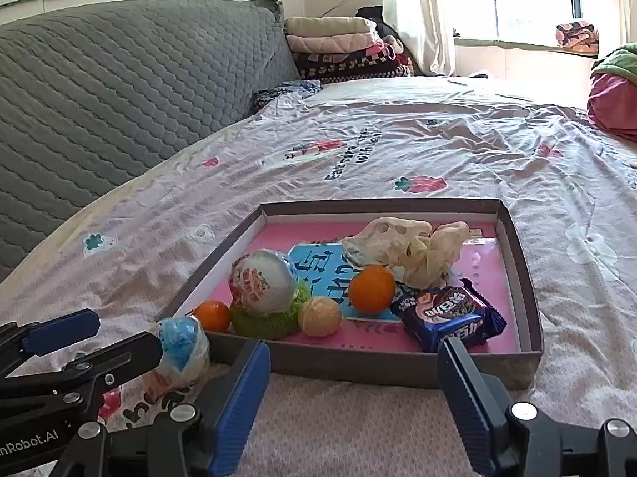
The orange at column 373, row 288 is approximately 4.0 centimetres in width.
Comparing the orange at column 373, row 288 with the shallow grey box at column 320, row 363, the nearer to the camera is the shallow grey box.
Between the orange at column 373, row 288 and the shallow grey box at column 320, row 363, the distance is 7.3 centimetres.
